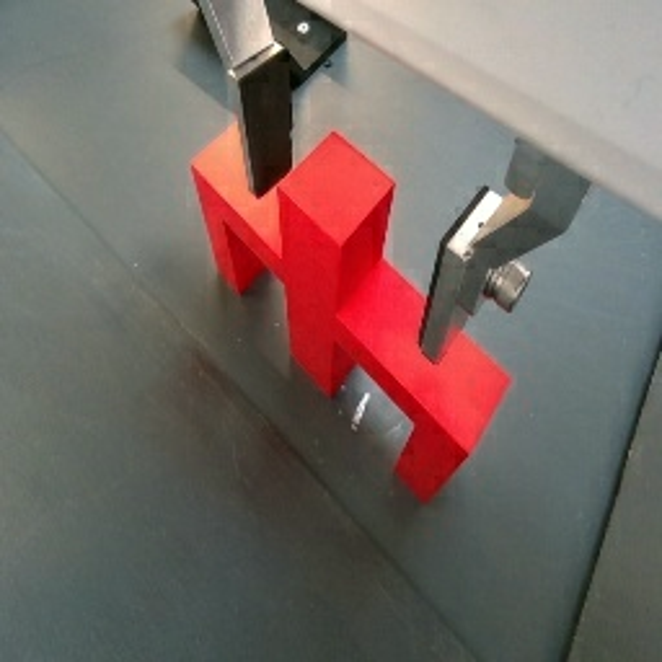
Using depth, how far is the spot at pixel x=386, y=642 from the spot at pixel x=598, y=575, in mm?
roughly 104 millimetres
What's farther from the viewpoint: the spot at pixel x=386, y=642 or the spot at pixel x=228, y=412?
the spot at pixel x=228, y=412
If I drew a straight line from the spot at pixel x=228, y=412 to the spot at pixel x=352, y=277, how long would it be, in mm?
roughly 83 millimetres
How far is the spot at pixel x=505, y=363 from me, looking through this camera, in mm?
roughly 231 millimetres
